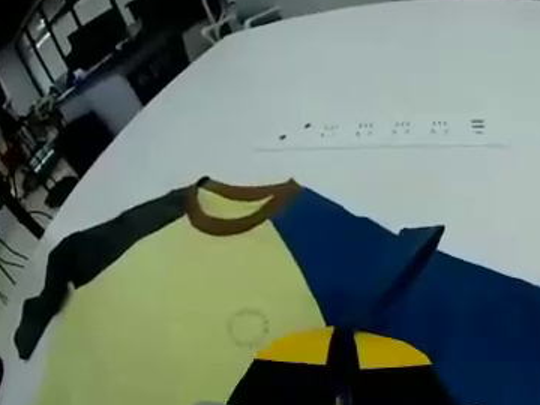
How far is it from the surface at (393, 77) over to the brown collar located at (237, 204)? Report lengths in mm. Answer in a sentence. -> The estimated distance from the brown collar located at (237, 204) to the surface at (393, 77) is 280 mm.
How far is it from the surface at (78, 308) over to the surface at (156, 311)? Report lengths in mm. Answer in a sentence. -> The estimated distance from the surface at (156, 311) to the surface at (78, 308) is 143 mm.
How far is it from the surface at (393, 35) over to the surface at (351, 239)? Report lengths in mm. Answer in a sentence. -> The estimated distance from the surface at (351, 239) to the surface at (393, 35) is 461 mm.
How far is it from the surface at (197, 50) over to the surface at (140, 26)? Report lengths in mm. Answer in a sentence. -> The estimated distance from the surface at (140, 26) to the surface at (197, 50) is 1465 mm.
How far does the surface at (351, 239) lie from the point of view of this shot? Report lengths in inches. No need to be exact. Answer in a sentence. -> The surface at (351, 239) appears at a camera distance of 10 in.
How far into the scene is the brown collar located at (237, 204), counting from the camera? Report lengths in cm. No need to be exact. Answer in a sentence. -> From where the picture was taken, the brown collar located at (237, 204) is about 33 cm away.
